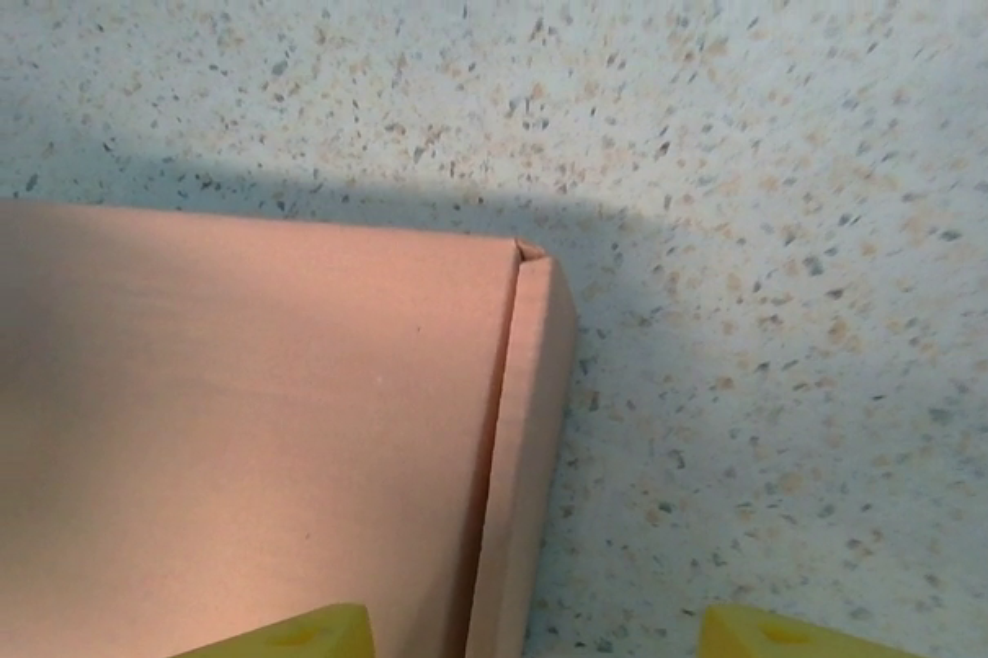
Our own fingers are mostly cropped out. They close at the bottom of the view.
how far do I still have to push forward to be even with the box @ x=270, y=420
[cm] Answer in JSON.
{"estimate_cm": 3}
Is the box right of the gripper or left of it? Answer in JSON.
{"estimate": "left"}
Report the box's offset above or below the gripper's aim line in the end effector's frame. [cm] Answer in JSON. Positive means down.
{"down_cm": -2}
